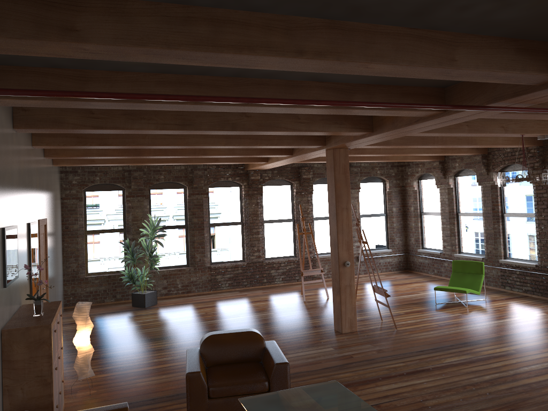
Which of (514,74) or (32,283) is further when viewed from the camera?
(32,283)

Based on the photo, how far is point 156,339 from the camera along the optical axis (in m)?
8.02

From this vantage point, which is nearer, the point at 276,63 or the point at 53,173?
the point at 276,63

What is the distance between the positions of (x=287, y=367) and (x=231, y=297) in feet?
21.3

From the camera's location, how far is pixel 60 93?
3.24m

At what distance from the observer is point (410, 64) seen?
3.26 meters

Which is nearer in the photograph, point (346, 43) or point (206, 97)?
point (346, 43)

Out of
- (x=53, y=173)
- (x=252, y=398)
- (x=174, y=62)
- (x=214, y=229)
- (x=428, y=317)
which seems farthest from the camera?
(x=214, y=229)

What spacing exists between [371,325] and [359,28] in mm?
6346

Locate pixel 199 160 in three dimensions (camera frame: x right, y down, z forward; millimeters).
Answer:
(-1596, -498, 10136)

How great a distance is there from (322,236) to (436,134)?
6.78 meters

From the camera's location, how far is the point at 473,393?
5281 mm

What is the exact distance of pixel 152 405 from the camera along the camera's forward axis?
5.33m

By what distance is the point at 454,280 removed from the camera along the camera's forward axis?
398 inches

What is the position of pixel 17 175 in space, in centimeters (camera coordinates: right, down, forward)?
(-283, -9, 523)

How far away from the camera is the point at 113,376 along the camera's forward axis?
20.7 ft

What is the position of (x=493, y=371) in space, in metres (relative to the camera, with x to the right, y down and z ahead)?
(2.74, 2.34, 5.92)

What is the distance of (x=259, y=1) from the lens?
2737 mm

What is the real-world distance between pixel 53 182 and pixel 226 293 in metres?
4.91

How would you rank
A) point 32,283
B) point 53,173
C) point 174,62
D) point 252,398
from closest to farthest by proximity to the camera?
point 174,62 < point 252,398 < point 32,283 < point 53,173

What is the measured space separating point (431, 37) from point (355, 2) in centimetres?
81

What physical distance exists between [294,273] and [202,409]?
8.15 m

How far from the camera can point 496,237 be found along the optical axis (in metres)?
10.9
